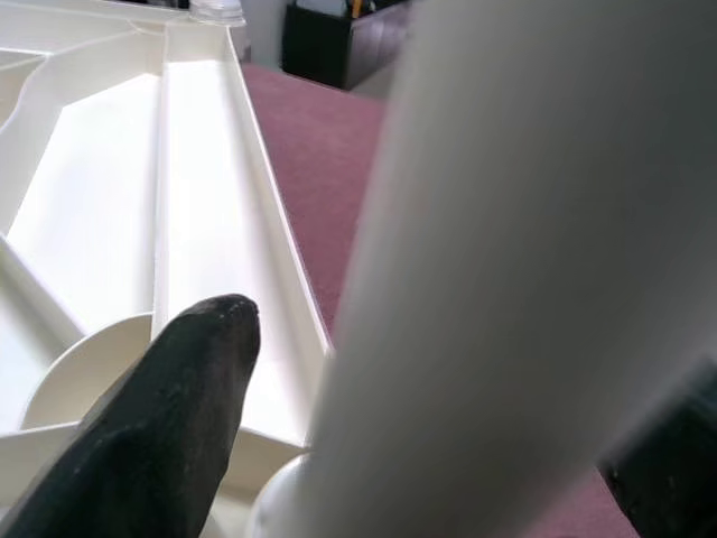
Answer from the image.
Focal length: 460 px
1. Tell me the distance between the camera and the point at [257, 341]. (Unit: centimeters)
~10 cm
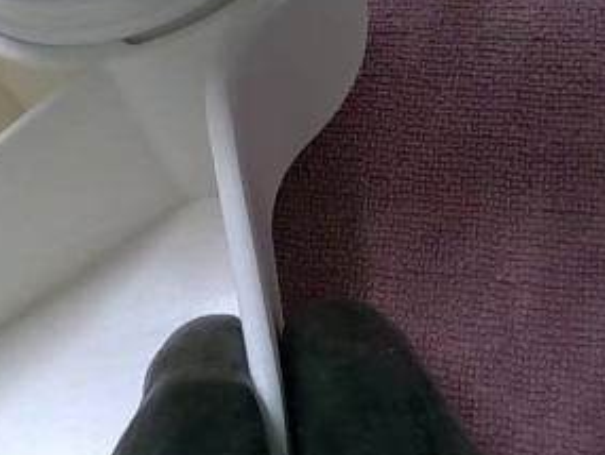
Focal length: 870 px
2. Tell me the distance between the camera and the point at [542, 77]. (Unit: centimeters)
~14 cm
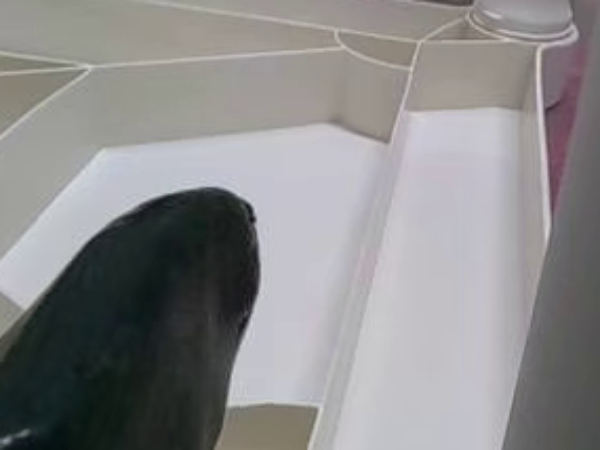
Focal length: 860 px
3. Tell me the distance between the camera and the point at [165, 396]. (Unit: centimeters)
~8 cm
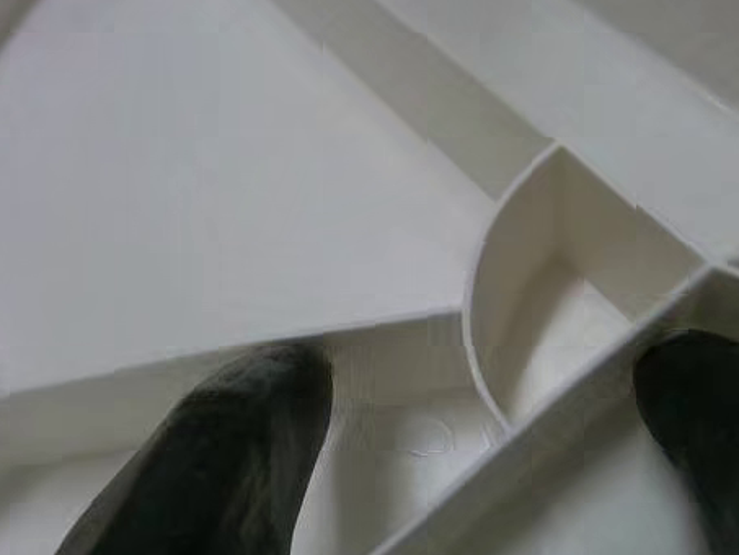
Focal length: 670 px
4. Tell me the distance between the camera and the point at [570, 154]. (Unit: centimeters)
~12 cm
